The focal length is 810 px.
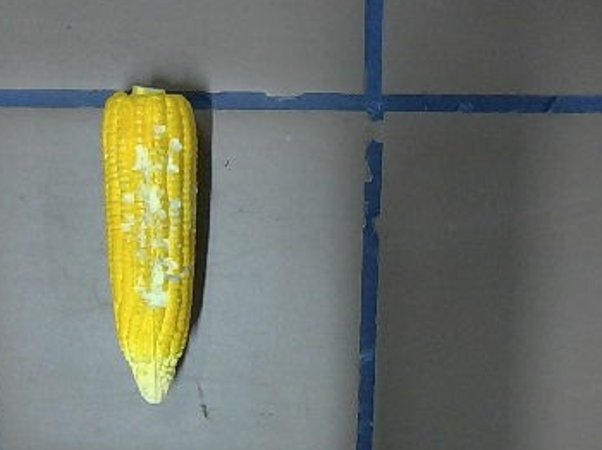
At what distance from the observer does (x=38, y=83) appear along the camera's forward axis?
472 mm

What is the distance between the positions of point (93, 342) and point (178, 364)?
54 mm

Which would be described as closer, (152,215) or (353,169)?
(152,215)

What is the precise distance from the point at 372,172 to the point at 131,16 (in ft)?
0.536

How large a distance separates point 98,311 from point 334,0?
23.5 centimetres

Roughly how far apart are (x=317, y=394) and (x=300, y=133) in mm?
166

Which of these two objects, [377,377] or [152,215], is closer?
[152,215]

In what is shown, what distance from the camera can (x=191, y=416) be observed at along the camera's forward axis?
1.686 feet

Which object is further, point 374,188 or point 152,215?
point 374,188

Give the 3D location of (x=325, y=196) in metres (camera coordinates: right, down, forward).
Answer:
(0.015, -0.017, 0.482)

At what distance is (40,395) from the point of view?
20.21 inches

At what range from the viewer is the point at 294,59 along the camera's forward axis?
1.527ft

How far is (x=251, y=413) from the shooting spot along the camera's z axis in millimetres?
512

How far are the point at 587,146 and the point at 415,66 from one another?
0.112 m

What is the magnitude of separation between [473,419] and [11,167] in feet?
1.068

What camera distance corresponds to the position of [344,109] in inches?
18.47

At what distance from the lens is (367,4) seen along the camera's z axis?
45.7cm

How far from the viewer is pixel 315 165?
1.568ft

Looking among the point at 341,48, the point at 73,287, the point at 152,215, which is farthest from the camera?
the point at 73,287

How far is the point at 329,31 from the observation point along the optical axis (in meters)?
0.461

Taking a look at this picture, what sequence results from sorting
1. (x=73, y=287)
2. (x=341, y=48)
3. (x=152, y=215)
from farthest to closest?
(x=73, y=287), (x=341, y=48), (x=152, y=215)

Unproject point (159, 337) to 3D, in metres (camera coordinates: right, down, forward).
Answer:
(-0.081, 0.064, 0.459)

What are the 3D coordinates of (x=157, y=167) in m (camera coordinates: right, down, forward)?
(-0.076, -0.030, 0.428)
